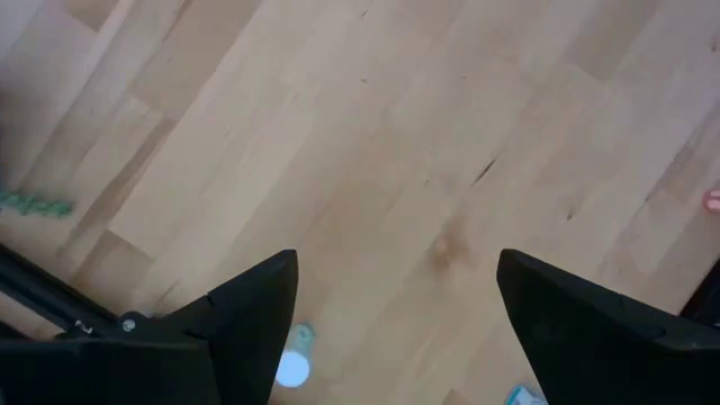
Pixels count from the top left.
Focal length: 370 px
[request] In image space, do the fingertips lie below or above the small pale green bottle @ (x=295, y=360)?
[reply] In the image, the fingertips are above the small pale green bottle @ (x=295, y=360).
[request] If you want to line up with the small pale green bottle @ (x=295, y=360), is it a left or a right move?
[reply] The small pale green bottle @ (x=295, y=360)? left.
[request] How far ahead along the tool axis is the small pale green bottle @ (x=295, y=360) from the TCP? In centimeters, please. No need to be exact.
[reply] 11 centimeters in the pointing direction.
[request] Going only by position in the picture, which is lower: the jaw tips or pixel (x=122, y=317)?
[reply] In the picture, pixel (x=122, y=317) appears lower than the jaw tips.
